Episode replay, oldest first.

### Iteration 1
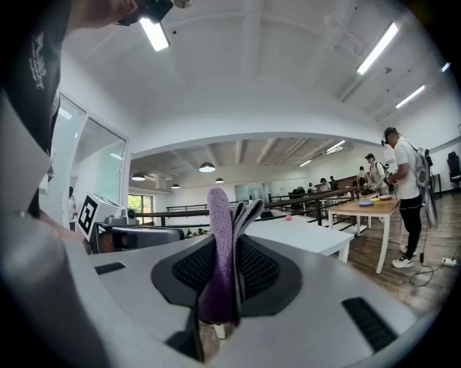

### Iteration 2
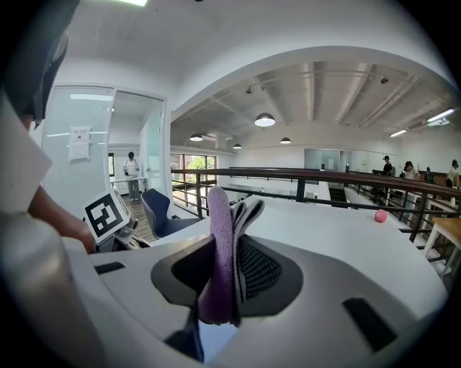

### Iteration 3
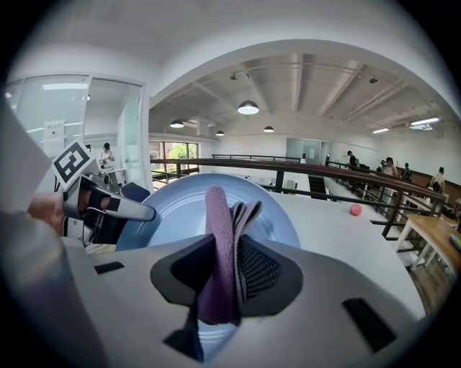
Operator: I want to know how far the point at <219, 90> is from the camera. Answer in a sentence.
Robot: By my estimate, the point at <219, 90> is 11.5 ft from the camera.
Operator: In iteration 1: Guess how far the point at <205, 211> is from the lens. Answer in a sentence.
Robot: The distance between the lens and the point at <205, 211> is 5.4 ft.
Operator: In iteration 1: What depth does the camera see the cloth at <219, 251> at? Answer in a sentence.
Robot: The image puts the cloth at <219, 251> at a depth of 0.3 ft.
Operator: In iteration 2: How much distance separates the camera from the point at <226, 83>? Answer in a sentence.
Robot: The point at <226, 83> is at a depth of 4.0 ft.
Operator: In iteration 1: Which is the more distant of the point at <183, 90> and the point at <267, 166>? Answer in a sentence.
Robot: Ranking the point at <183, 90> and the point at <267, 166> by depth, the farther comes out as the point at <267, 166>.
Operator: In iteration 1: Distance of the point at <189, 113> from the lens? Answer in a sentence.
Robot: The image puts the point at <189, 113> at a depth of 6.4 ft.
